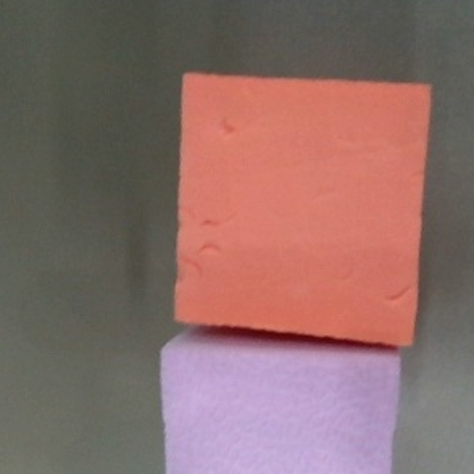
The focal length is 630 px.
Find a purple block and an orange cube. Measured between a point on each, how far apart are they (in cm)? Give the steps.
Purple block: at (279, 423), depth: about 15.6 cm
Orange cube: at (300, 170), depth: about 15.3 cm
Offset across the image: about 6.3 cm
Depth offset = 15.6 - 15.3 = 0.3 cm
Distance = sqrt(offset across the image^2 + depth offset^2) = sqrt(6.3^2 + 0.3^2) = 6.3 cm
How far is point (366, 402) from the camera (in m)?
0.151
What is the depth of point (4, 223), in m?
0.249
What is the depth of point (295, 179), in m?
0.154
